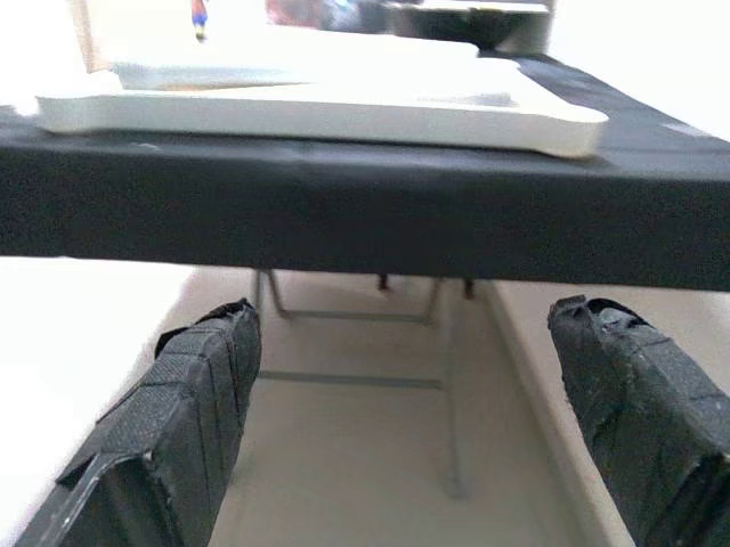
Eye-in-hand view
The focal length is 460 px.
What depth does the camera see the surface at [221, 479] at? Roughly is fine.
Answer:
0.08 meters.
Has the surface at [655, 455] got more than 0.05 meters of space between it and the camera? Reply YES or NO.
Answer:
YES.
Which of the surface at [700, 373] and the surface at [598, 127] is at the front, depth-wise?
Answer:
The surface at [700, 373].
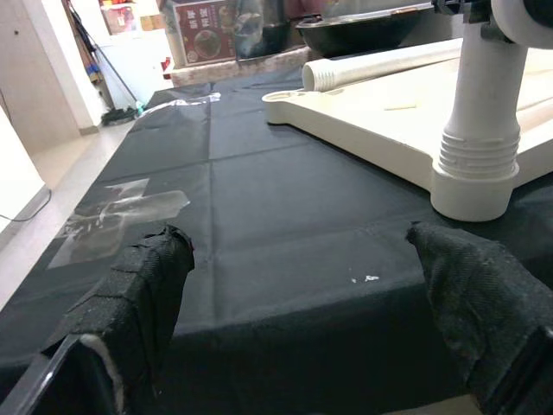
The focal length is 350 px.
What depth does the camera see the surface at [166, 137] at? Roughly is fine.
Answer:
0.53 meters.
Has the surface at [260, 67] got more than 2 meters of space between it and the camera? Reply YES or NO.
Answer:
NO.
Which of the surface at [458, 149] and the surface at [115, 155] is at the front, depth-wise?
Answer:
The surface at [458, 149].
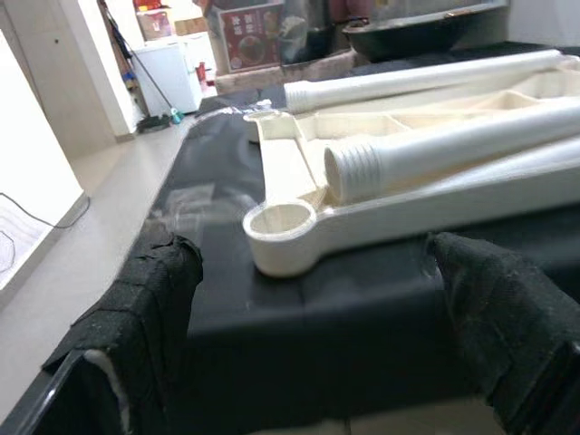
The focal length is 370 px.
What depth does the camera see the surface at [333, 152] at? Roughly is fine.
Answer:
0.26 meters.
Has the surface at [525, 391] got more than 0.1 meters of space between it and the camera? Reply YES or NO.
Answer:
NO.
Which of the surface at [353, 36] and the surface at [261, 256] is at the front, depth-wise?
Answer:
The surface at [261, 256].
